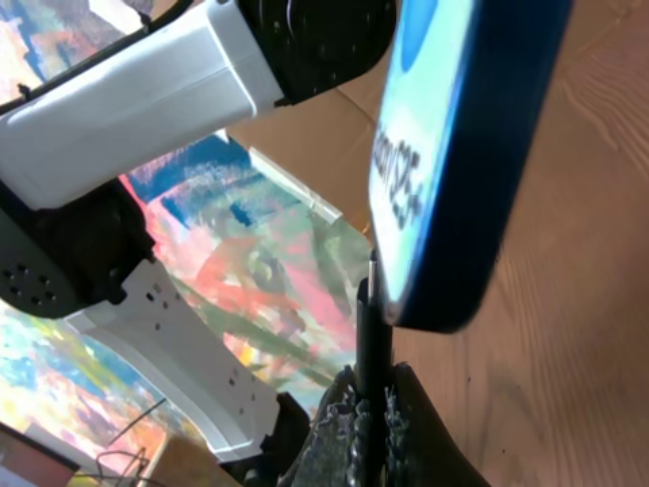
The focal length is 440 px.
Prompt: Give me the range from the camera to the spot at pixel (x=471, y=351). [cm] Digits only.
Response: 47.9

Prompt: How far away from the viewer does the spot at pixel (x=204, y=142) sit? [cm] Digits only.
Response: 93.4

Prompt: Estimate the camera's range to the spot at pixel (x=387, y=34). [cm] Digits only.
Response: 18.7

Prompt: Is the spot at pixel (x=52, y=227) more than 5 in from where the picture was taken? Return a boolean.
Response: true

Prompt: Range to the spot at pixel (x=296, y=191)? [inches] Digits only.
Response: 37.1

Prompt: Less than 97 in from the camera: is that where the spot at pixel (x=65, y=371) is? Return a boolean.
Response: true

